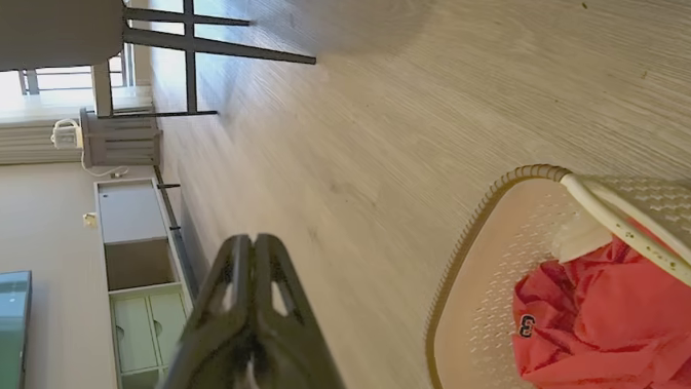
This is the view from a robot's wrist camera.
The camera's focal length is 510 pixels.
estimated depth of pixel (512, 360) - 60 centimeters
nearer to lens (pixel (133, 218) / pixel (320, 129)) - pixel (320, 129)
depth to pixel (478, 350) - 59 centimeters
